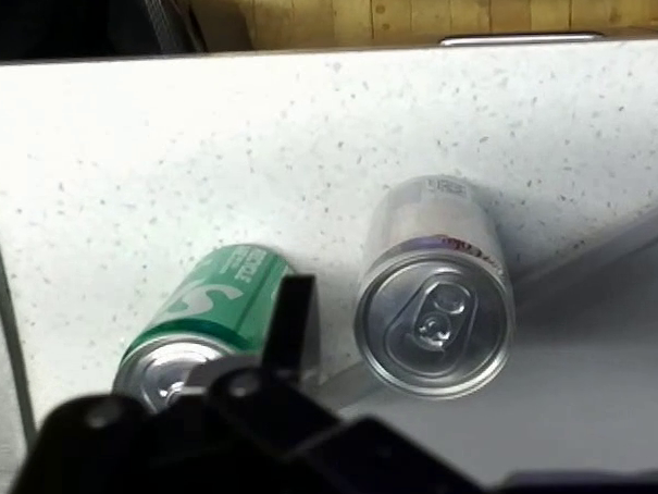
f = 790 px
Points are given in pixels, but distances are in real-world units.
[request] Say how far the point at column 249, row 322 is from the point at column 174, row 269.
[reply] 97 mm
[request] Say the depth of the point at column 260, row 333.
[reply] 296 mm
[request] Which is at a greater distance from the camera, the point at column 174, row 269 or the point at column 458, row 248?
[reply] the point at column 174, row 269
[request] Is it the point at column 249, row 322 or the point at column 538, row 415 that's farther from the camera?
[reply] the point at column 538, row 415
